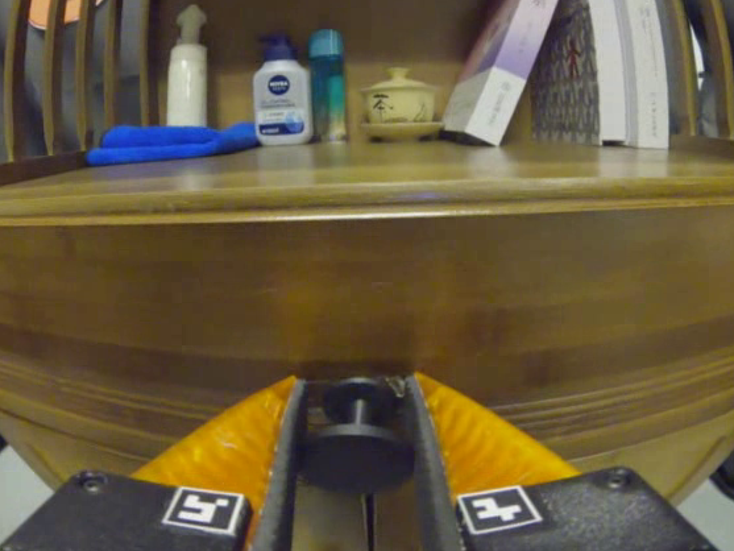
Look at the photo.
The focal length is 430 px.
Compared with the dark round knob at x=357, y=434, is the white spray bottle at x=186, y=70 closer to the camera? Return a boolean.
false
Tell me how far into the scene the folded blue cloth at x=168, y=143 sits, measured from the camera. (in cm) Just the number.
31.9
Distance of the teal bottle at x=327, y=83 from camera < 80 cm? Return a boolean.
true
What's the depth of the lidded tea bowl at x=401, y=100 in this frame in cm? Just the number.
36.2
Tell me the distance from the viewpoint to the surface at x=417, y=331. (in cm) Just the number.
14.4
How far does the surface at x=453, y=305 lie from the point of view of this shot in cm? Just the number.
14.0
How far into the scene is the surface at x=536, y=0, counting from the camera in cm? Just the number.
24.6
